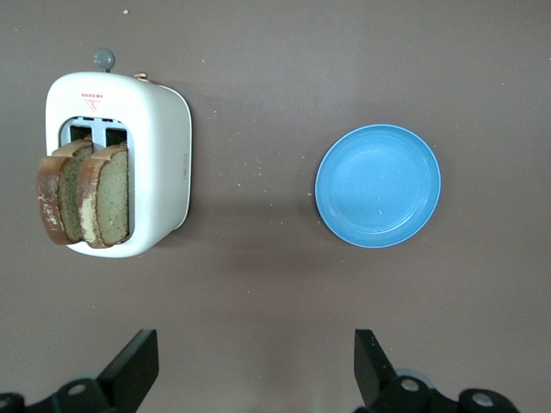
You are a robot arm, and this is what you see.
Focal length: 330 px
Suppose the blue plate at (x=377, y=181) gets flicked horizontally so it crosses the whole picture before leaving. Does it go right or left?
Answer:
left
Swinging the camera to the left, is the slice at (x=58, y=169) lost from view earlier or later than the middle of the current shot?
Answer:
later
